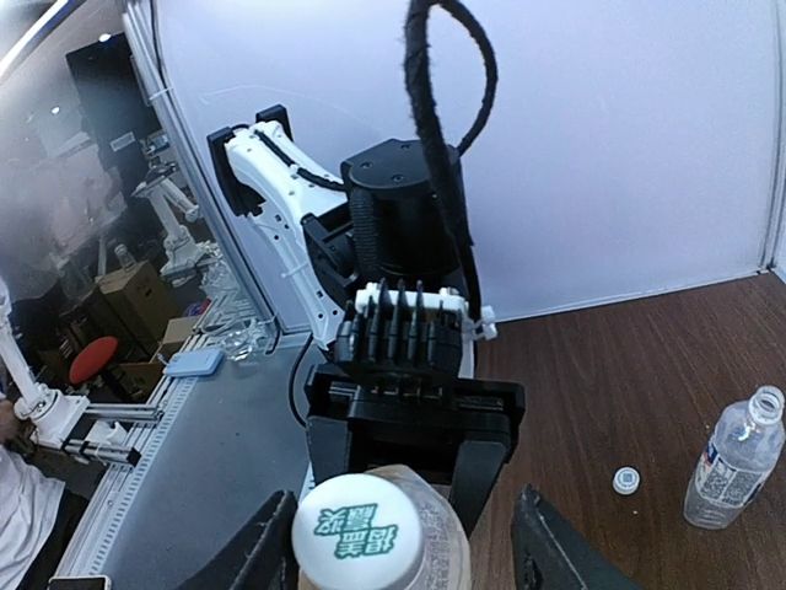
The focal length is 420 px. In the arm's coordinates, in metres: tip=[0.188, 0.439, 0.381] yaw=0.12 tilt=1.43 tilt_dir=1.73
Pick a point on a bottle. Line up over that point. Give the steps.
Bottle: pixel (738, 460)
Spot straight below the gripper: (405, 515)
Gap right in the picture ≈ 0.230 m
Gap up in the picture ≈ 0.084 m
Picture right, in the arm's axes = (cos(yaw), sin(yaw)) = (cos(0.12), sin(0.12)) = (0.993, 0.120)
Picture up, in the arm's axes = (-sin(yaw), cos(yaw)) = (-0.120, 0.993)
Move = gap right · picture right + gap up · picture up = 0.230 · (0.993, 0.120) + 0.084 · (-0.120, 0.993) = (0.218, 0.111) m
Target = tip + move = (0.188, 0.439) + (0.218, 0.111) = (0.406, 0.550) m
Distance to move = √(0.218² + 0.111²) = 0.245 m
Lined up already (within 0.02 m)? 0.245 ≥ 0.02, so no
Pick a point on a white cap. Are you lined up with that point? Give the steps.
White cap: pixel (356, 527)
Spot straight below the gripper: (405, 515)
Gap right in the picture ≈ -0.007 m
Gap up in the picture ≈ -0.009 m
Picture right, in the arm's axes = (cos(yaw), sin(yaw)) = (cos(0.12), sin(0.12)) = (0.993, 0.120)
Picture up, in the arm's axes = (-sin(yaw), cos(yaw)) = (-0.120, 0.993)
Move = gap right · picture right + gap up · picture up = -0.007 · (0.993, 0.120) + (-0.009) · (-0.120, 0.993) = (-0.006, -0.010) m
Target = tip + move = (0.188, 0.439) + (-0.006, -0.010) = (0.182, 0.429) m
Distance to move = √((-0.006)² + (-0.010)²) = 0.012 m
Lined up (within 0.02 m)? 0.012 < 0.02, so yes
